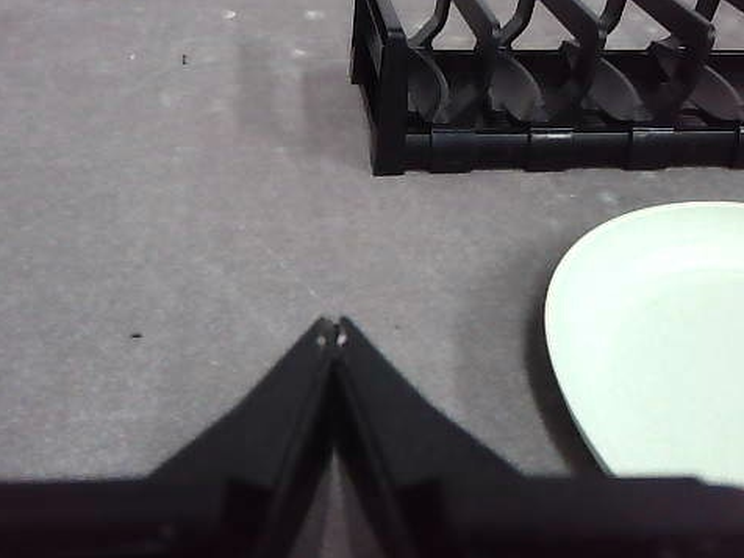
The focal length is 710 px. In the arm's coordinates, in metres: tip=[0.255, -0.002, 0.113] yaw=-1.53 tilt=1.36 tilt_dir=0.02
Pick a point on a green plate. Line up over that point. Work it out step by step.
Green plate: pixel (702, 344)
Spot straight below the gripper: below the image
Offset right in the image ≈ 0.149 m
Offset up in the image ≈ 0.104 m
Image right, in the arm's axes = (cos(yaw), sin(yaw)) = (cos(-1.53), sin(-1.53)) = (0.041, -0.999)
Image up, in the arm's axes = (-sin(yaw), cos(yaw)) = (0.999, 0.041)
Move = offset right · image right + offset up · image up = 0.149 · (0.041, -0.999) + 0.104 · (0.999, 0.041) = (0.110, -0.145) m
New position = tip + move = (0.255, -0.002) + (0.110, -0.145) = (0.365, -0.147) m
Distance to move = √(0.110² + (-0.145)²) = 0.182 m
Already lined up (within 0.02 m)? 0.182 ≥ 0.02, so no
